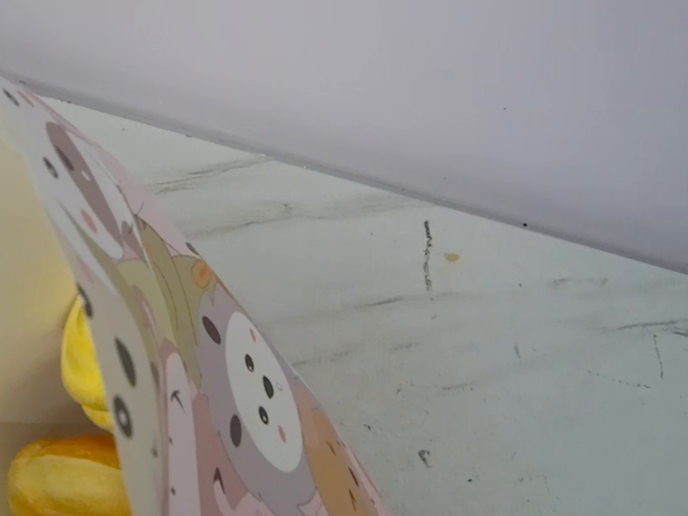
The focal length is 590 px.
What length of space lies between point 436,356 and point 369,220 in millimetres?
120

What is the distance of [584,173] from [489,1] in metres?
0.176

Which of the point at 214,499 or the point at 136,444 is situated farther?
the point at 214,499

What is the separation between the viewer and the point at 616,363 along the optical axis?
52.1cm

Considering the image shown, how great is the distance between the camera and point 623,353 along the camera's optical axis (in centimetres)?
53.0

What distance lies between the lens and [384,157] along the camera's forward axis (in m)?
0.563

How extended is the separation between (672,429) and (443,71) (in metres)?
0.282

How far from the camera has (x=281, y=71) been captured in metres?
0.501

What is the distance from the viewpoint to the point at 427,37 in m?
0.480

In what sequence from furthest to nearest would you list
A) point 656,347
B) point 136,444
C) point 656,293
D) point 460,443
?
point 656,293, point 656,347, point 460,443, point 136,444

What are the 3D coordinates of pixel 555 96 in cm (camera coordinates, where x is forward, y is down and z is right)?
(51.7, -11.8, 15.1)

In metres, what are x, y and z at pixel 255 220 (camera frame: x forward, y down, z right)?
(0.484, -0.029, -0.073)

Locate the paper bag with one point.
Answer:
(278, 443)

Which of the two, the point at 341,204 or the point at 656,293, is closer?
the point at 341,204

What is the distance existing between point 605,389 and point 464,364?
3.97 inches

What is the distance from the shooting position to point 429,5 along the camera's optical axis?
1.515 feet

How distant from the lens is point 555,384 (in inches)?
19.26

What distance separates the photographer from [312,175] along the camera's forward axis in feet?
1.759
